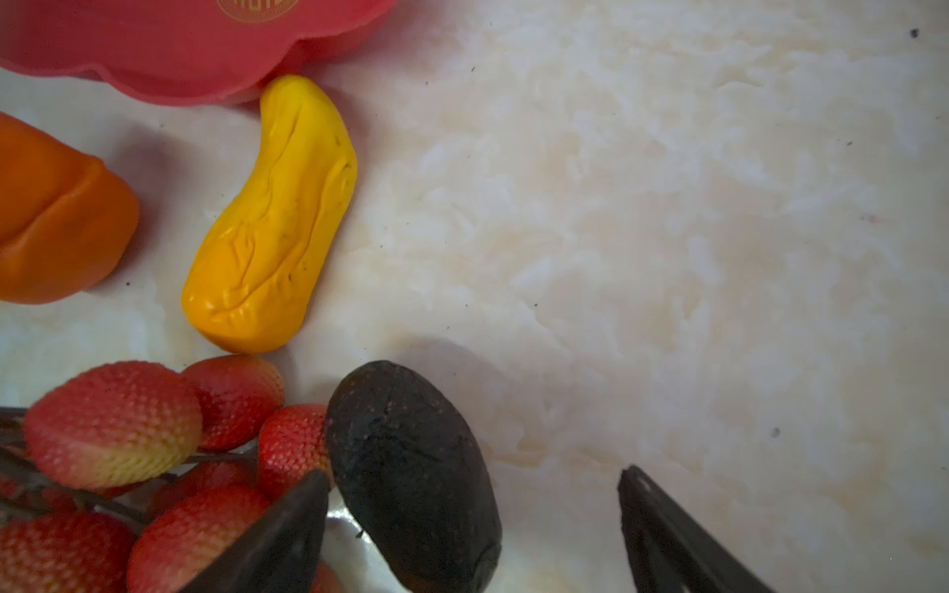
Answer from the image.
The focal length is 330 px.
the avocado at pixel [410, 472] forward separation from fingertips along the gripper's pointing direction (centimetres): 1
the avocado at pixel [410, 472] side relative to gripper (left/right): left
